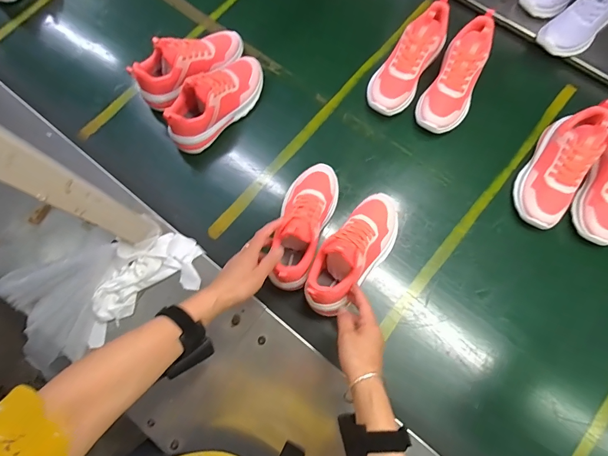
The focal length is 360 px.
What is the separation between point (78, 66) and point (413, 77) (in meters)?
0.707

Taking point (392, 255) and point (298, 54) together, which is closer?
point (392, 255)

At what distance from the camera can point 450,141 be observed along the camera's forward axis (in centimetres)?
71.1

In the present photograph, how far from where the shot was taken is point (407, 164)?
704mm

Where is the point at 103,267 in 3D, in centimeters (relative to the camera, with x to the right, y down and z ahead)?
(-33.8, 6.7, 59.7)

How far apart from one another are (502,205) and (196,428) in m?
0.671

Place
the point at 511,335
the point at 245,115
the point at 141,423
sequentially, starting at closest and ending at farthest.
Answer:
the point at 141,423, the point at 511,335, the point at 245,115

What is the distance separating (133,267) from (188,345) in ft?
0.747

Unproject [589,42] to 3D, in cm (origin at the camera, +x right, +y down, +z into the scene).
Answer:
(57.5, -37.3, 72.2)

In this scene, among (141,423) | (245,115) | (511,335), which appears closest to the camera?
(141,423)

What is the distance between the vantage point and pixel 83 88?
0.728m

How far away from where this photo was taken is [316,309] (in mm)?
588

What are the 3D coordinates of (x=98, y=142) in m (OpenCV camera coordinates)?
(-0.416, -0.173, 0.717)

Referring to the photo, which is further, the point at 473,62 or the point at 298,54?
the point at 298,54

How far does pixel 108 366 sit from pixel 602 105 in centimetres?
84.1

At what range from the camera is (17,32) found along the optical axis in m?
0.794

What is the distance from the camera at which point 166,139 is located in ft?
2.325

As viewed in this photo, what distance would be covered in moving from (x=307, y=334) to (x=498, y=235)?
0.392 meters

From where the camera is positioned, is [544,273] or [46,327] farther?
[544,273]

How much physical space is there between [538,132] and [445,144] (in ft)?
0.626

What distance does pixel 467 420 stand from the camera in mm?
590

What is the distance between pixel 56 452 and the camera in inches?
11.49

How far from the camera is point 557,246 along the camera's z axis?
64.5cm
